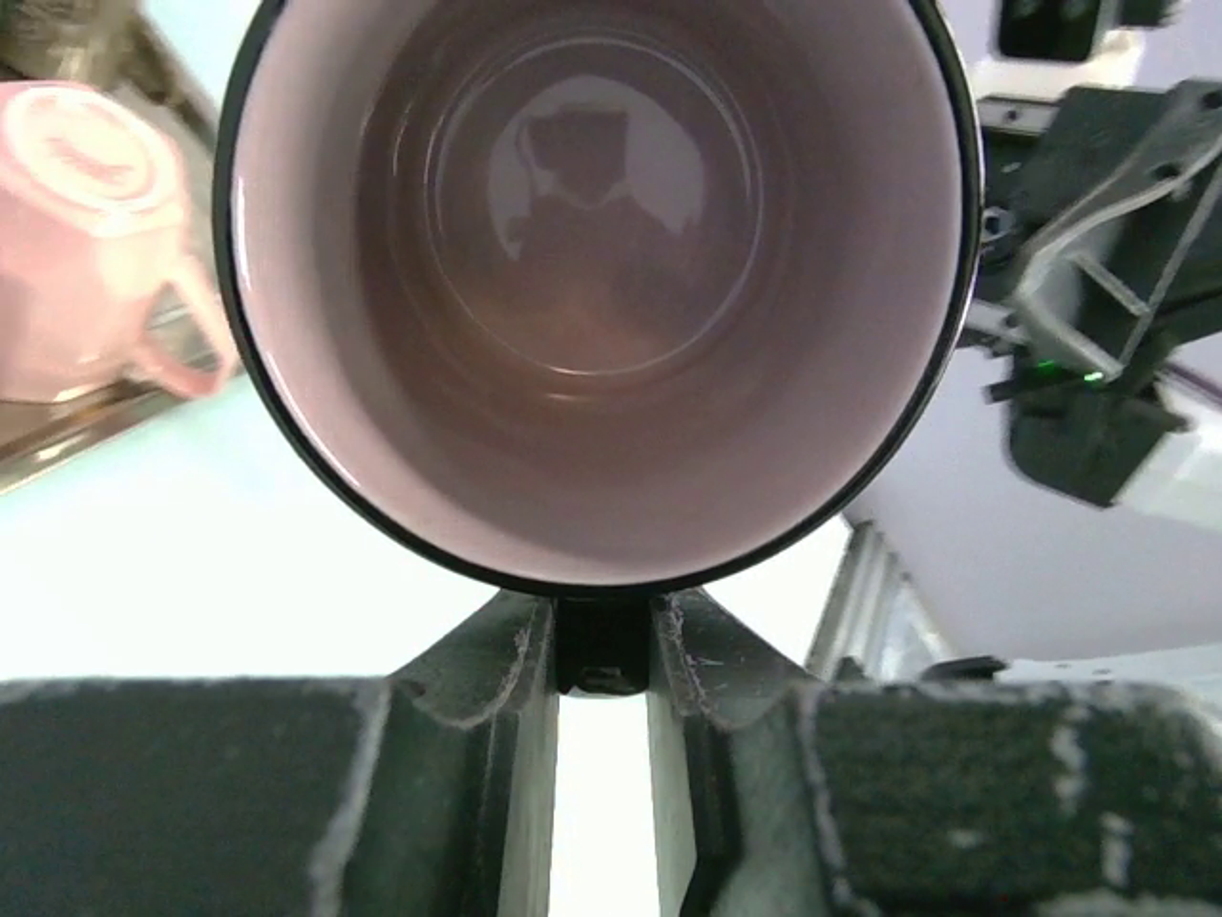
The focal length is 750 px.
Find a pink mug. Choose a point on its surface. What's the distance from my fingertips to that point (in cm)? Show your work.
Where the fingertips would meet: pixel (608, 553), depth ~ 14.9 cm
Pink mug: pixel (96, 209), depth ~ 24.4 cm
Ahead = object depth - fingertip depth = 24.4 - 14.9 = 9.5 cm
Right of the fingertips ~ -17.0 cm
Down from the fingertips ~ -10.2 cm
Straight-line distance = sqrt(ahead**2 + right**2 + down**2) = sqrt(9.5**2 + (-17.0)**2 + (-10.2)**2) = 22.0 cm
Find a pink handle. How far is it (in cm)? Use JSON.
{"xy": [155, 362], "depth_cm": 32.5}
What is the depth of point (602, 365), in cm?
15.2
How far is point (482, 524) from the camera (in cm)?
11.7
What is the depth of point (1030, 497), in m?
0.754
